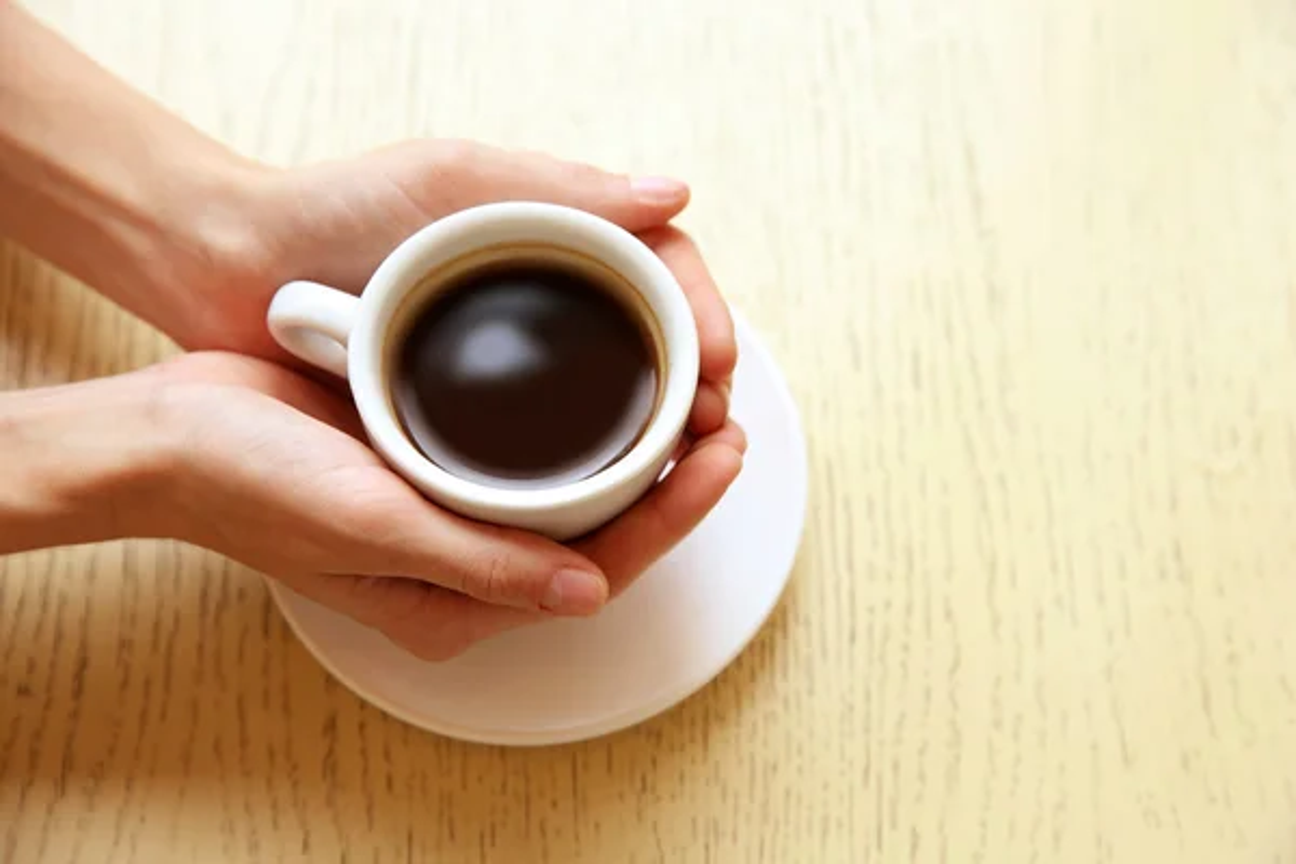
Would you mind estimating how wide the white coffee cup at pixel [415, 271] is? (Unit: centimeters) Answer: around 7.8 centimeters
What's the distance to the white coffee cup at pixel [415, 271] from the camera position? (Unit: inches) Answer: around 19.5 inches
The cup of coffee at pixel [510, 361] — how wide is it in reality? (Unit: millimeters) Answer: around 84 millimeters
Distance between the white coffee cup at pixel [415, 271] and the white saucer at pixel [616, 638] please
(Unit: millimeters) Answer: around 114 millimeters
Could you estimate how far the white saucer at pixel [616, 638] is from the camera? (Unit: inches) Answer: around 20.8 inches
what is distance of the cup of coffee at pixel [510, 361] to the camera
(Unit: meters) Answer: around 0.522 meters
